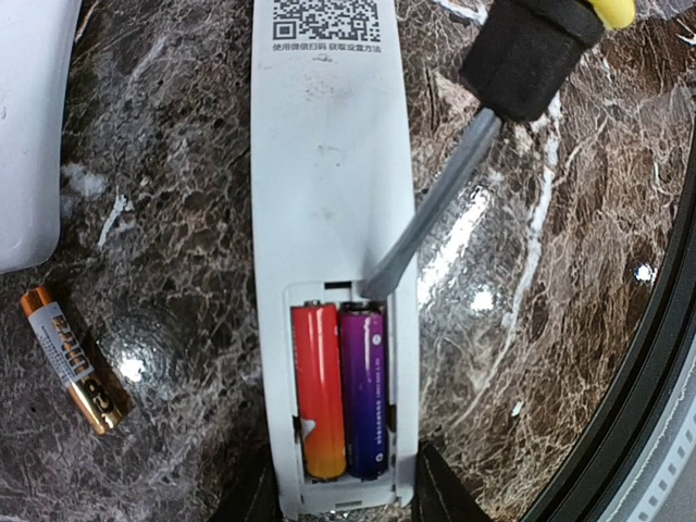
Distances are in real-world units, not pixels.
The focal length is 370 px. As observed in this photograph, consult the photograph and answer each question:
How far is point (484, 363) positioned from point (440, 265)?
35mm

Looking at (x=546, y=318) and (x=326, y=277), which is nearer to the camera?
(x=326, y=277)

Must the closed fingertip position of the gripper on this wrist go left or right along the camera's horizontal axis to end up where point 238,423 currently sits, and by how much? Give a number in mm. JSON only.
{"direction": "left", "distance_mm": 30}

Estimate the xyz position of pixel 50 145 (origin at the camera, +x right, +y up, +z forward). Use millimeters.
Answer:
(-74, 30, 73)

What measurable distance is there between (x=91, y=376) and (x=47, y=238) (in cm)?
3.8

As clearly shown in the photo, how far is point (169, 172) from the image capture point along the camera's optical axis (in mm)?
92

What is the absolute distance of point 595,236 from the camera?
4.69 inches

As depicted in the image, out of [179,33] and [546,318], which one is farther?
[546,318]

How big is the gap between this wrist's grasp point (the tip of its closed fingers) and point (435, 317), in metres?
0.048

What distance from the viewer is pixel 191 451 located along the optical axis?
91 mm

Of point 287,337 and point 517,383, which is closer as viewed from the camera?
point 287,337

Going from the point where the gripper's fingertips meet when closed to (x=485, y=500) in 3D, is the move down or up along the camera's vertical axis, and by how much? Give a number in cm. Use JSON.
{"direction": "down", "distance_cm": 3.2}

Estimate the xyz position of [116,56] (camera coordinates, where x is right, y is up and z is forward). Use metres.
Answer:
(-0.068, 0.063, 0.088)

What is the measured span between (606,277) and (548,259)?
0.034 m

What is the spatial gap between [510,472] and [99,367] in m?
0.140

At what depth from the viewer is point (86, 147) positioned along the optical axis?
0.087 m

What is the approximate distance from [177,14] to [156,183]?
0.056 metres

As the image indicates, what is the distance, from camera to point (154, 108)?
0.298 ft

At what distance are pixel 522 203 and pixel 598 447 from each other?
112 millimetres

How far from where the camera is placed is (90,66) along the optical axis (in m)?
0.086

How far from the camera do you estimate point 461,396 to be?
10.7cm

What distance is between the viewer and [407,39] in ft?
0.347

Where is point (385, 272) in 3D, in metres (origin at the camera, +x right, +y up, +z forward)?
(0.009, -0.002, 0.073)

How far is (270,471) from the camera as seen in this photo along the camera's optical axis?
0.265 feet

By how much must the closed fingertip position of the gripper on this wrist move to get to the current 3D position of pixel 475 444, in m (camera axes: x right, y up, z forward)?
(0.043, -0.006, 0.016)
